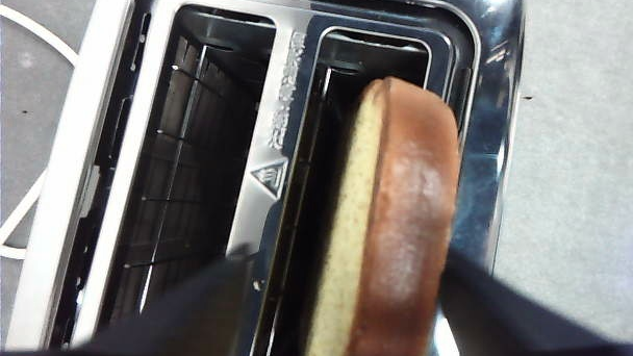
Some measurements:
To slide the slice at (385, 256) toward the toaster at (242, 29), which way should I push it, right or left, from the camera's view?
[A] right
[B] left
B
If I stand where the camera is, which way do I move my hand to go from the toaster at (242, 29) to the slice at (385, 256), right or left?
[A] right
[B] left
A
